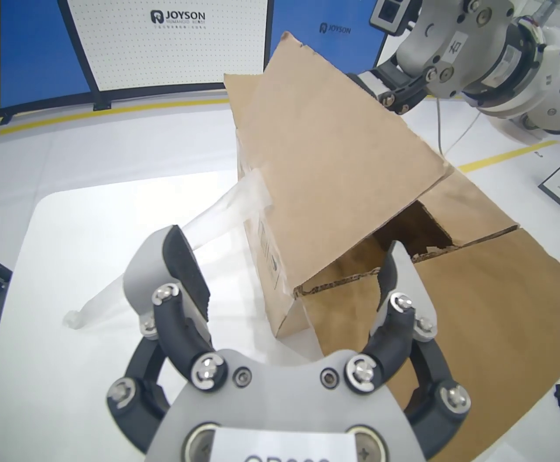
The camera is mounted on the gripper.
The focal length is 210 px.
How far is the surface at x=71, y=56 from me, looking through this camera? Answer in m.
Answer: It's about 1.387 meters away.
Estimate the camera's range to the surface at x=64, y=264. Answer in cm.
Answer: Approximately 29.3 centimeters.
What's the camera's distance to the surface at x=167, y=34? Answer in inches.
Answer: Around 61.1 inches.
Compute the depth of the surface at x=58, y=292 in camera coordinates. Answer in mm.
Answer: 270 millimeters or so.
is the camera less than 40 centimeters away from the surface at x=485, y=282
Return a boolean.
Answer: true
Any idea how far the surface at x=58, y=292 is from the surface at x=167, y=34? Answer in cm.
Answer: Around 219.0 centimeters, point to point.
